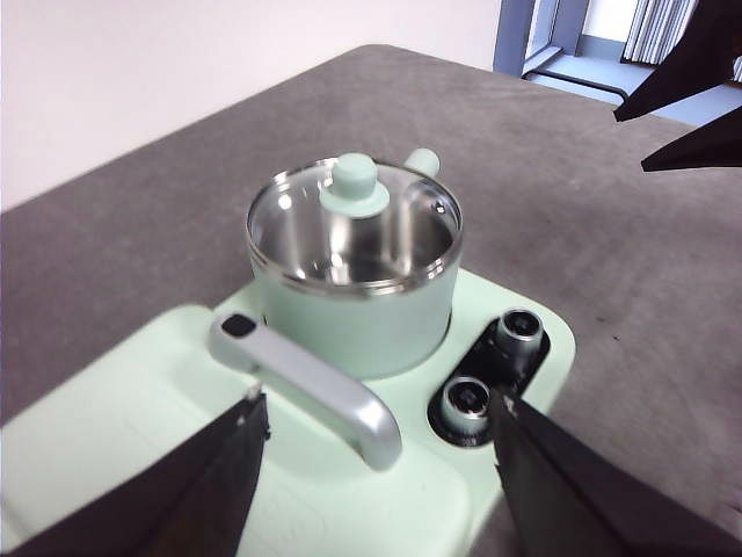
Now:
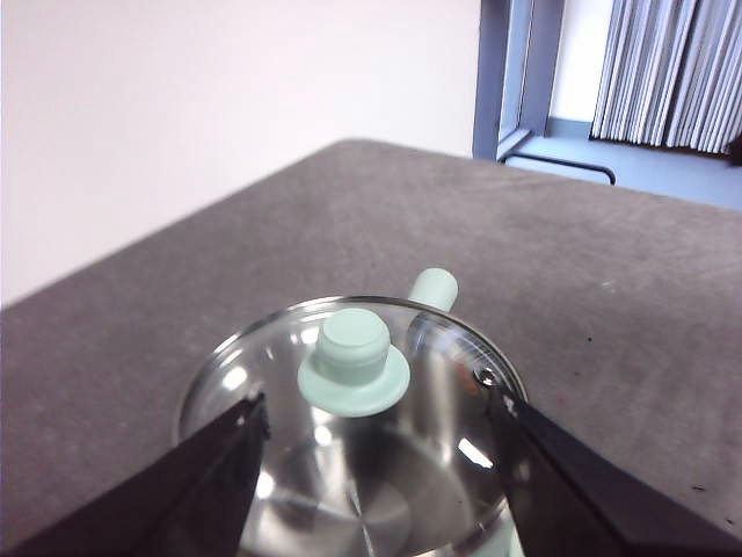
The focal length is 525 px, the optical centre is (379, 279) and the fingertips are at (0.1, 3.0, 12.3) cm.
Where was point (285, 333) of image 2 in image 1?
[314, 180]
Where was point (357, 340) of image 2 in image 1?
[356, 171]
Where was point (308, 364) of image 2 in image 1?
[327, 191]
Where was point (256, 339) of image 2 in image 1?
[297, 180]
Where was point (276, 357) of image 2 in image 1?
[308, 196]
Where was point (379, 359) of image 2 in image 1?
[370, 184]
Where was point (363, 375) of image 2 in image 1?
[359, 193]
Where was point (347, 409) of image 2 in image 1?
[348, 212]
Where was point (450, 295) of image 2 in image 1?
[434, 169]
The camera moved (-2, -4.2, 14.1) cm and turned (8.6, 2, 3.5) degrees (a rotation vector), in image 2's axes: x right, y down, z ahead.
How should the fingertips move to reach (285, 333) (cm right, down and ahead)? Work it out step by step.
In image 1: (314, 180)
Lens distortion: small
Corrected for the turn = (314, 180) rotated by (-8.6, -2, -3.5) degrees = (293, 264)
Parallax in y = 264 - 333 = -69 px
Pixels from centre = 264 - 279 = -15 px
Depth = (focal length * move down - pixels from centre * move ahead) / parallax = (525 * (-4.2) - (-15) * 14.1) / (-69) = (-2205 - (-211.5)) / (-69) = -1993.5 / (-69) = 28.9 cm
Right of the camera = (x - centre x) * depth / focal length = (285 - 379) * 28.9 / 525 = -5.2 cm
Down from the camera = (y - centre y) * depth / focal length = (333 - 279) * 28.9 / 525 = 3.0 cm
From the fingertips = (right, down, depth) - fingertips = (-5.2, 3.0, 28.9) - (0.1, 3.0, 12.3) = (-5.3, 0.0, 16.6) cm
Is that point where the fingertips would close? no
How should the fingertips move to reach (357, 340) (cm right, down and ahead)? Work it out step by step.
In image 1: (356, 171)
Lens distortion: small
Corrected for the turn = (356, 171) rotated by (-8.6, -2, -3.5) degrees = (334, 253)
Parallax in y = 253 - 340 = -87 px
Pixels from centre = 253 - 279 = -26 px
Depth = (focal length * move down - pixels from centre * move ahead) / parallax = (525 * (-4.2) - (-26) * 14.1) / (-87) = (-2205 - (-366.6)) / (-87) = -1838.4 / (-87) = 21.1 cm
Right of the camera = (x - centre x) * depth / focal length = (357 - 379) * 21.1 / 525 = -0.9 cm
Down from the camera = (y - centre y) * depth / focal length = (340 - 279) * 21.1 / 525 = 2.5 cm
From the fingertips = (right, down, depth) - fingertips = (-0.9, 2.5, 21.1) - (0.1, 3.0, 12.3) = (-1.0, -0.5, 8.8) cm
Is that point where the fingertips would close? no
